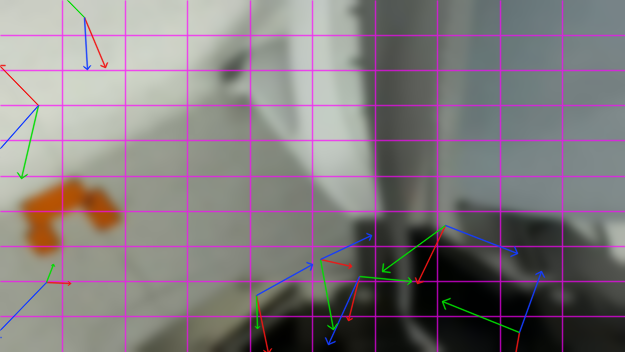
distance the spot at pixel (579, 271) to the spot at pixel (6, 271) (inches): 36.5
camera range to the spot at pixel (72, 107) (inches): 43.1
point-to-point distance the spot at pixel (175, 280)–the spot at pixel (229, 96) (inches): 13.5
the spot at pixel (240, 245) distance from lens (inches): 48.1
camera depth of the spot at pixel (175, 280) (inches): 48.1
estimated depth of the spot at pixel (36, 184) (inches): 44.2
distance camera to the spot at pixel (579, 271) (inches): 42.8
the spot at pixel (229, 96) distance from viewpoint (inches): 44.6
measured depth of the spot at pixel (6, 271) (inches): 45.7
